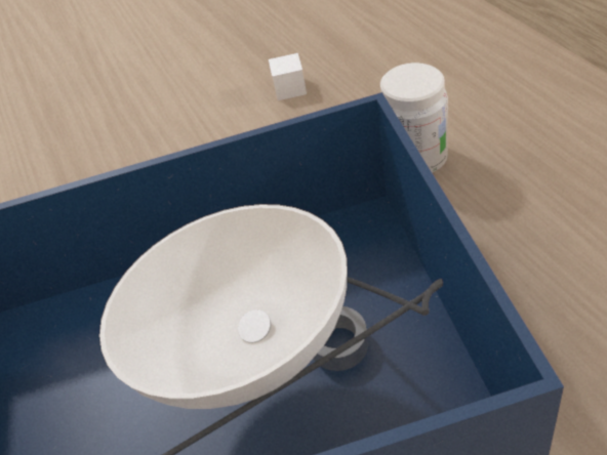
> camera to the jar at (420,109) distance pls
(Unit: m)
0.619 m.
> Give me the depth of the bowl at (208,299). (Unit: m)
0.519 m.
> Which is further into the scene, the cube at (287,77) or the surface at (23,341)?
The cube at (287,77).
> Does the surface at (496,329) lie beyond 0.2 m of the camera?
Yes.
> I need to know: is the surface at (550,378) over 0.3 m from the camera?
Yes.
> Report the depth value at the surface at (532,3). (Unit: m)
0.921 m.
